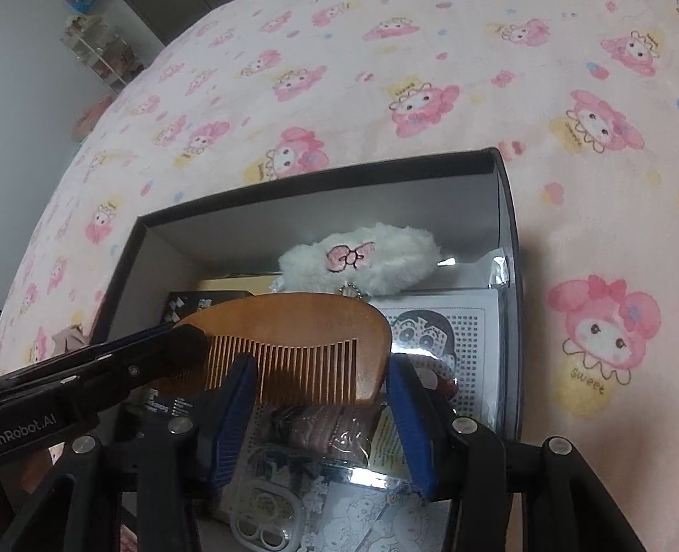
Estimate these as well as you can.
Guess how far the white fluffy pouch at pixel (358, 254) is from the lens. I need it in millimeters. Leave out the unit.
208
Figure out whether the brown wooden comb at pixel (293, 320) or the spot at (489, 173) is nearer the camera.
brown wooden comb at pixel (293, 320)
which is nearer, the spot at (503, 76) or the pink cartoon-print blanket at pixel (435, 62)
spot at (503, 76)
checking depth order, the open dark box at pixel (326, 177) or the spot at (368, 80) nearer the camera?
open dark box at pixel (326, 177)
